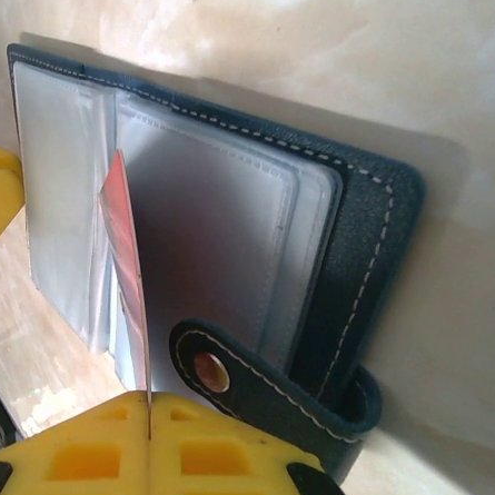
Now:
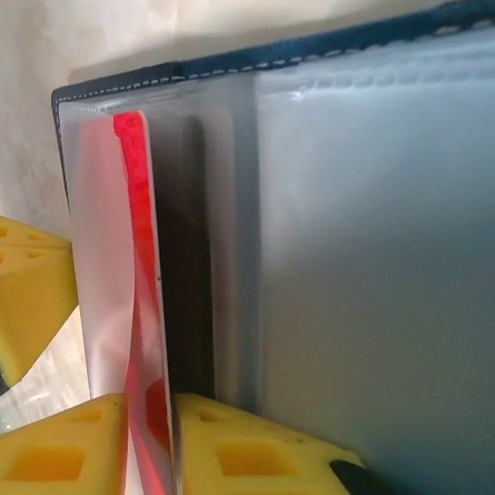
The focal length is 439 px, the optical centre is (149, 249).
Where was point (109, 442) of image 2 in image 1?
on the gripper
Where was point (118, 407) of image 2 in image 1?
on the gripper
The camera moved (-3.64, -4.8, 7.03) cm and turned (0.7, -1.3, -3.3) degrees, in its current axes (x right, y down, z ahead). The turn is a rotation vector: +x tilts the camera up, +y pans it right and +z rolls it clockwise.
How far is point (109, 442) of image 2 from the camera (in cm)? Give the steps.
In image 1: it moves with the camera, so can't triangulate
Estimated depth ≈ 7.0 cm
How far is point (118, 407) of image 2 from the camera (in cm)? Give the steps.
In image 1: it moves with the camera, so can't triangulate
Estimated depth ≈ 8.2 cm
